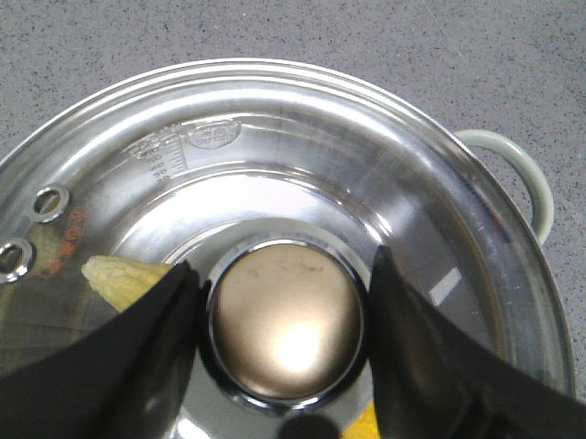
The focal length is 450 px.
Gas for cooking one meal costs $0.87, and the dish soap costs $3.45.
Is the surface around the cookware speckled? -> Yes, it is.
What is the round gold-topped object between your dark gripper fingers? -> It is the knob of a pot lid.
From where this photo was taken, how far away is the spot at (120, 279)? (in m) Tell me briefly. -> I'd say 0.213 m.
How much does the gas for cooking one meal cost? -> $0.87
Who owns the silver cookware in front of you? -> Can't tell from the photo.
